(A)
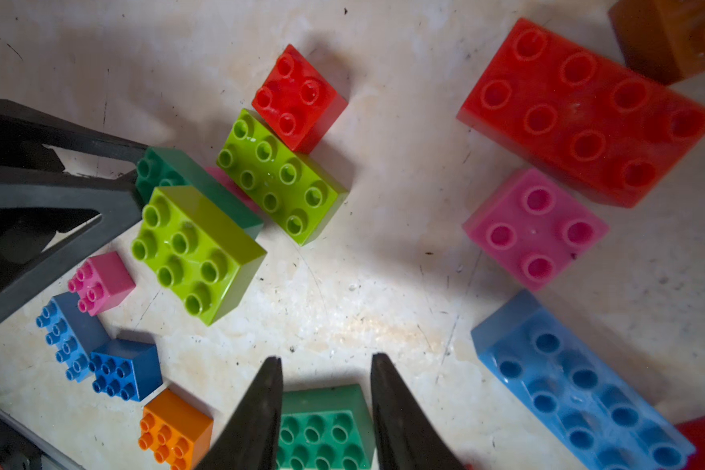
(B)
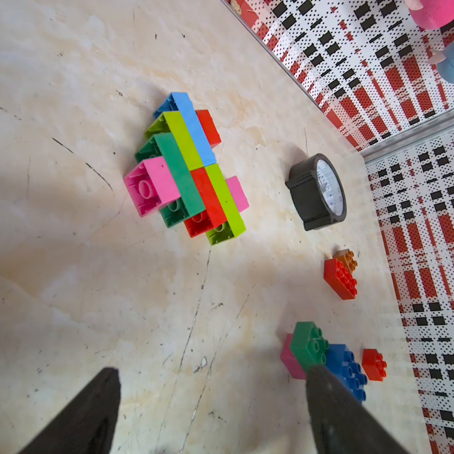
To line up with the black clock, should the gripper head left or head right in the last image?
Right.
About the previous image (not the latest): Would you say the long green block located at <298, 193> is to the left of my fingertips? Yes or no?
Yes.
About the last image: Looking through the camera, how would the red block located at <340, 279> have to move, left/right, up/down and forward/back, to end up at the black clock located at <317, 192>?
1.7 inches to the left, 4.7 inches up, 0.9 inches back.
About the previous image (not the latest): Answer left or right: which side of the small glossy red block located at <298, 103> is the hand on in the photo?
Right.
